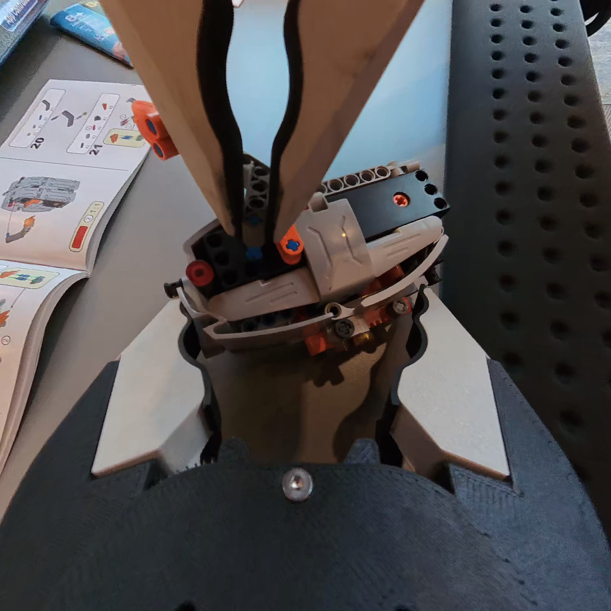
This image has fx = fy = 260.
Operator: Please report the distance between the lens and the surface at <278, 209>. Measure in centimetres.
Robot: The camera is 7.1cm from the surface at <278, 209>.
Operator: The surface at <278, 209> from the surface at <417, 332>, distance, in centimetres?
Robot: 6.6cm
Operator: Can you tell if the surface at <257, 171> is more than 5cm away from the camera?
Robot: yes
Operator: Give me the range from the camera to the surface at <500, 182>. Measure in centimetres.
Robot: Depth: 16.0cm.
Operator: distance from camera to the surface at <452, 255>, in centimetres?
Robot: Approximately 15.5cm.
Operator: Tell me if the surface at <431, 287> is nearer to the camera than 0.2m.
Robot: yes
